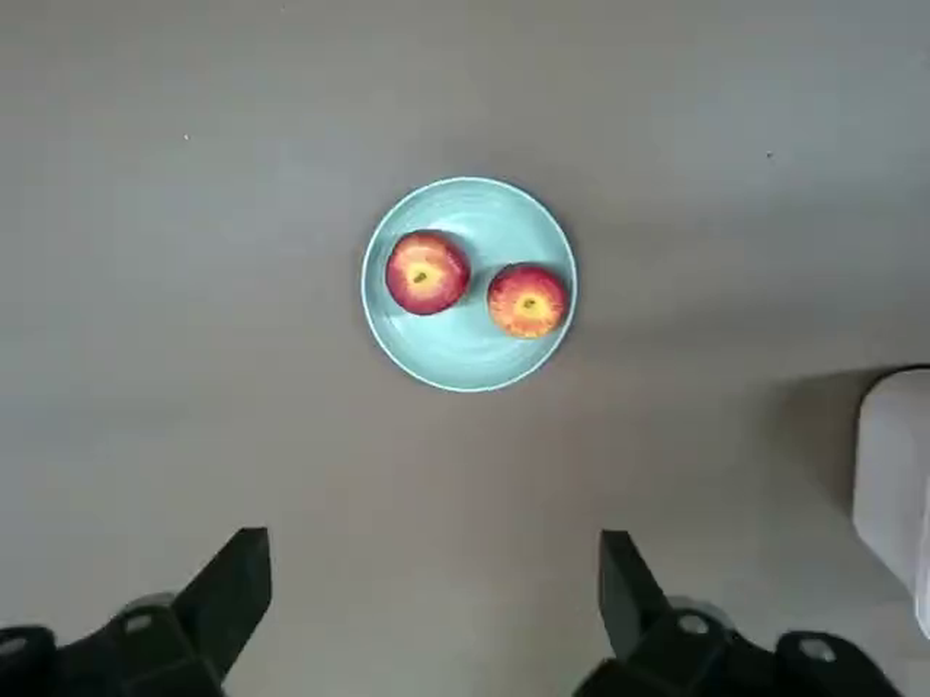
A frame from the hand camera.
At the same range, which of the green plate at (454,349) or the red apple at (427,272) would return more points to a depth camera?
the green plate
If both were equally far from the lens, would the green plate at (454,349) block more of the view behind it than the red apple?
yes
